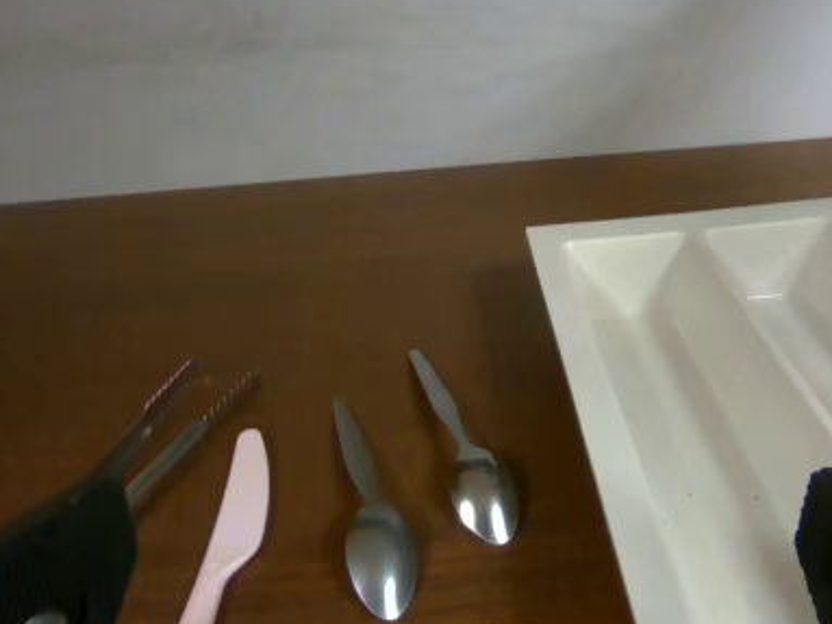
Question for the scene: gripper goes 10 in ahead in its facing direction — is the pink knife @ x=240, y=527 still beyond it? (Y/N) N
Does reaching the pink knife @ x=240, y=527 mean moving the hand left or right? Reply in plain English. Left!
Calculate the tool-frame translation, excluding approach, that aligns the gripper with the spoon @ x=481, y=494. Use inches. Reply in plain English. Go 0.2 in to the right and 5.8 in down.
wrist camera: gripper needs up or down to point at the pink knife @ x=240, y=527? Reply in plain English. I'd say down.
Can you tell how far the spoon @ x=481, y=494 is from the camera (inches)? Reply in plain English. Approximately 11.7 in.
